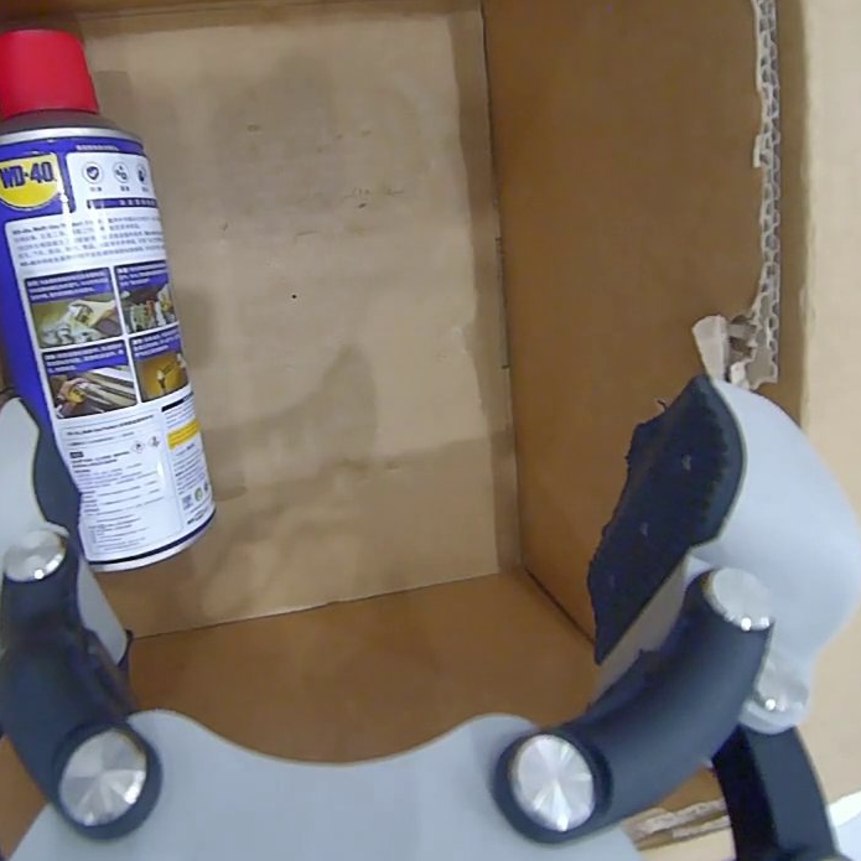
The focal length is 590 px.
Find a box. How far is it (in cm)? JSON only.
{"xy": [634, 53], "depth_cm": 17.2}
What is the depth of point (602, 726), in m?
0.06
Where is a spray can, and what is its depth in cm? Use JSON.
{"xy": [98, 322], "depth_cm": 20.2}
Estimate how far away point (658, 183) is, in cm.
17.3
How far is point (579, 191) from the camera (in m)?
0.21
